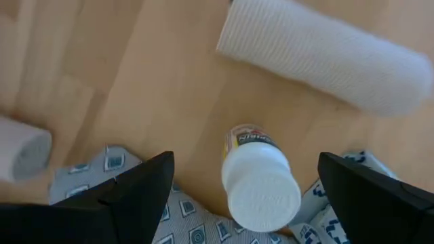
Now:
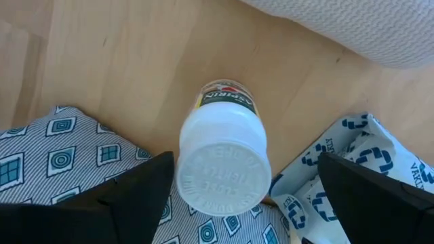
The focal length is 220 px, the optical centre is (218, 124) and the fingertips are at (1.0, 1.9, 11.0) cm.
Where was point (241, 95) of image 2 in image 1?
[266, 137]
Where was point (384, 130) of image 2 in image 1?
[379, 163]
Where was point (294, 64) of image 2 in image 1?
[302, 113]
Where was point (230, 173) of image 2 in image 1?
[270, 195]
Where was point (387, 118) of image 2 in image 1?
[381, 153]
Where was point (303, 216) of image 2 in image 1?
[319, 242]
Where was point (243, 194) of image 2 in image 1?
[279, 213]
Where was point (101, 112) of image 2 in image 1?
[144, 152]
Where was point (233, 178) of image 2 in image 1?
[272, 200]
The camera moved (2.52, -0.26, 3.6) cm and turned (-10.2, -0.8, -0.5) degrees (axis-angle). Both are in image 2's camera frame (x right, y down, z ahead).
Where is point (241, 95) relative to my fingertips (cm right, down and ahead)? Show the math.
In image 1: (266, 137)
Lens distortion: small
With the camera's turn undone = (266, 137) rotated by (10.2, 0.8, 0.5) degrees = (270, 98)
Shift in x = 270 − 241 = 29 px
Pixels from centre = 270 − 218 = 52 px
Depth = (focal length × move right − pixels from centre × move ahead) / shift = (220 × 2.52 − 52 × 3.6) / 29 = (554.4 − 187.2) / 29 = 367.2 / 29 = 12.7 cm
Right of the camera = (x − centre x) × depth / focal length = (241 − 218) × 12.7 / 220 = 1.3 cm
Down from the camera = (y − centre y) × depth / focal length = (95 − 124) × 12.7 / 220 = -1.7 cm
Offset = (right, down, depth) − fingertips = (1.3, -1.7, 12.7) − (1.0, 1.9, 11.0) = (0.3, -3.6, 1.7) cm
Between the fingers? no
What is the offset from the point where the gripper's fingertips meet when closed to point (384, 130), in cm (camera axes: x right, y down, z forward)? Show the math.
In image 1: (379, 163)
Lens distortion: small
With the camera's turn undone = (379, 163) rotated by (10.2, 0.8, 0.5) degrees = (381, 125)
Shift in y = 125 − 130 = -5 px, too small to triangulate
Depth by eye ≈ 15.7 cm
Right of the camera = (x − centre x) × depth / focal length = (384 − 218) × 15.7 / 220 = 11.8 cm
Down from the camera = (y − centre y) × depth / focal length = (130 − 124) × 15.7 / 220 = 0.4 cm
Offset = (right, down, depth) − fingertips = (11.8, 0.4, 15.7) − (1.0, 1.9, 11.0) = (10.8, -1.5, 4.7) cm
Between the fingers? no
